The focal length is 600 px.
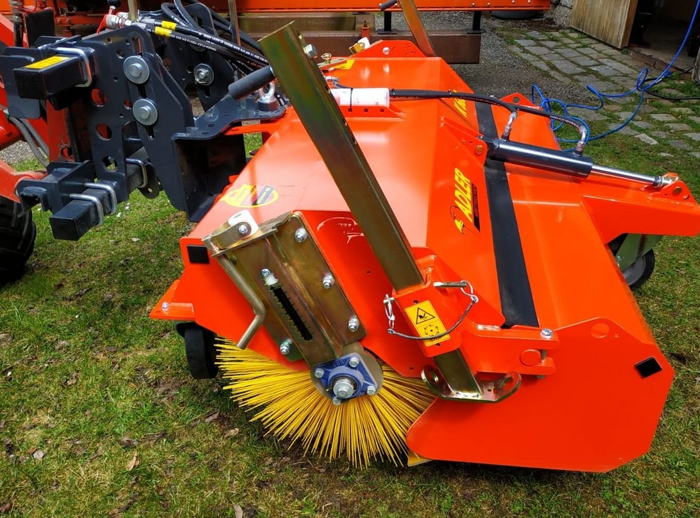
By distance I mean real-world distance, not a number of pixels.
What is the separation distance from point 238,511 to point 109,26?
5.98 feet

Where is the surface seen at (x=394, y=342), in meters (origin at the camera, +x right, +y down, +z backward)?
(0.13, 0.23, -1.70)

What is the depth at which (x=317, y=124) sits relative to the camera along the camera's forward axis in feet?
4.25

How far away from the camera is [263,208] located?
1711mm

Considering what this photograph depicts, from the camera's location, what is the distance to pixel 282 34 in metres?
1.17

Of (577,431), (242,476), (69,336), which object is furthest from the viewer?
(69,336)

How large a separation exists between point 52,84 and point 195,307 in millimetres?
793

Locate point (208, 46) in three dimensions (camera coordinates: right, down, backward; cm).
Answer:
(-53, -80, -224)

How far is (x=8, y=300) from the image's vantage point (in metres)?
2.96

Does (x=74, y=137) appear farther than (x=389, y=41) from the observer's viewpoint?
No

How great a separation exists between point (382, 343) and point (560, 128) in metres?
3.88

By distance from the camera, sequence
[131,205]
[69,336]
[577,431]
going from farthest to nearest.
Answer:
[131,205] → [69,336] → [577,431]

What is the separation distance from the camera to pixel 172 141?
213cm

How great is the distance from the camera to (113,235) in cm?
355

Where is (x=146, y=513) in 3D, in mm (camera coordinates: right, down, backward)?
(-645, 809, -1928)

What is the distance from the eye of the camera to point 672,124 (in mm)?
5012

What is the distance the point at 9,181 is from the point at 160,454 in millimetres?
1203

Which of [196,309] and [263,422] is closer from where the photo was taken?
[196,309]

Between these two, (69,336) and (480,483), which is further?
(69,336)

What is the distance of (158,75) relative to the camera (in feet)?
6.64

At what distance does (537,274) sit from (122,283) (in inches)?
84.1

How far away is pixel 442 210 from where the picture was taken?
176 cm

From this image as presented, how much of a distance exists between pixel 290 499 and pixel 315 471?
5.1 inches
